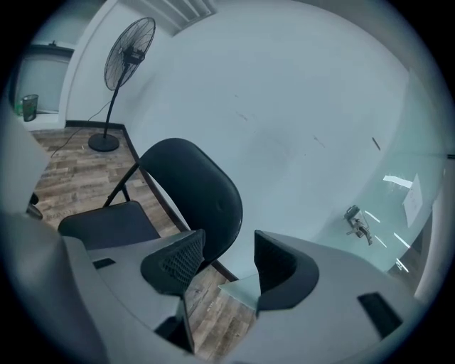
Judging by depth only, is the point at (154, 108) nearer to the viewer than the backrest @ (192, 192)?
no

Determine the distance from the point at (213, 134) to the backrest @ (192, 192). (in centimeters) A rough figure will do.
about 44 cm

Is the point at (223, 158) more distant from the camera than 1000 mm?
no

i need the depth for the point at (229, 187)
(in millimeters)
about 298 mm

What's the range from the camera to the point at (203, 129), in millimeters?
about 639 mm

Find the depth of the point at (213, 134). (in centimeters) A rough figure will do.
about 62 cm

